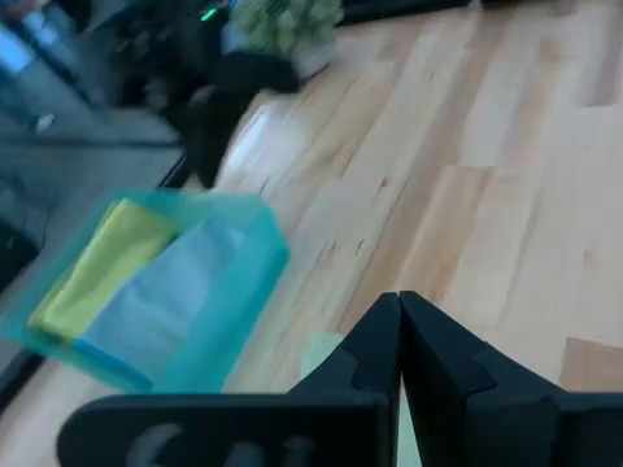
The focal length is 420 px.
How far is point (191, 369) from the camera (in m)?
0.320
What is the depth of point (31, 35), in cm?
288.9
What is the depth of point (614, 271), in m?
0.285
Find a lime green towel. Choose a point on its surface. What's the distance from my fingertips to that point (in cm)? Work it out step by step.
Where the fingertips would meet: at (396, 311), depth ≈ 11.0 cm
Lime green towel: at (135, 232), depth ≈ 45.4 cm
Forward = object depth - fingertip depth = 45.4 - 11.0 = 34.4 cm
Right of the fingertips ≈ -25.0 cm
Down from the fingertips ≈ -2.4 cm
Total distance = sqrt(forward^2 + right^2 + down^2) = sqrt(34.4^2 + (-25.0)^2 + (-2.4)^2) = 42.6 cm
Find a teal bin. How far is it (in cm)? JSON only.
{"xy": [195, 374], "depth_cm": 32.3}
